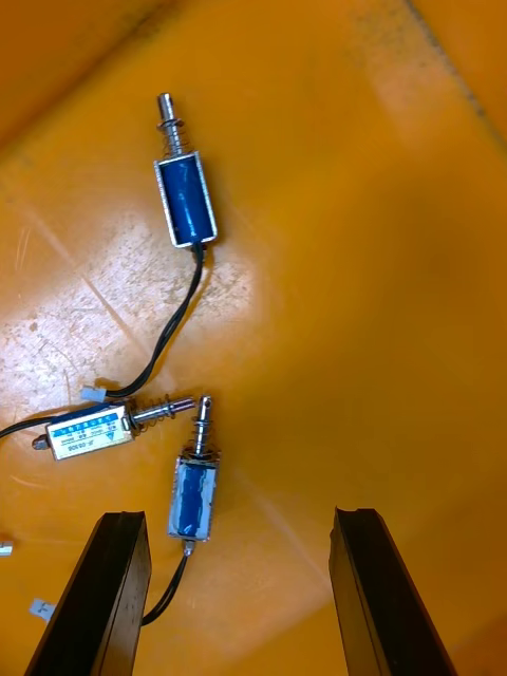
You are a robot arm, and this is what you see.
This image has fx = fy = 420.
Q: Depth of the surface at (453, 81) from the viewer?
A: 14.7 cm.
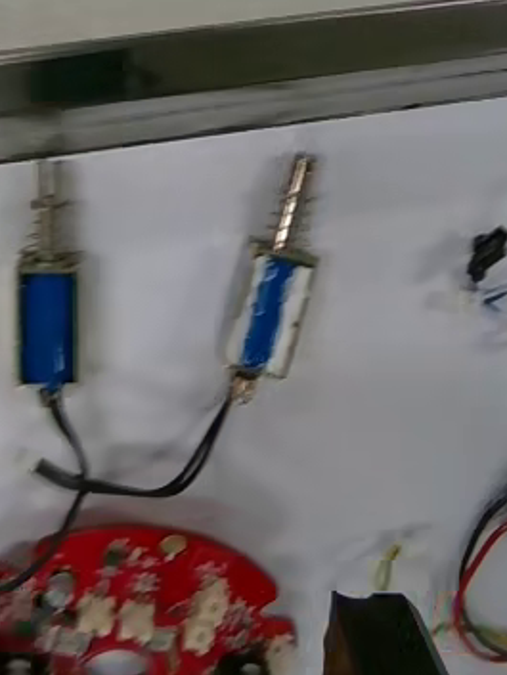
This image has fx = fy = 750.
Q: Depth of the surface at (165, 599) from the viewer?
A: 20.0 cm.
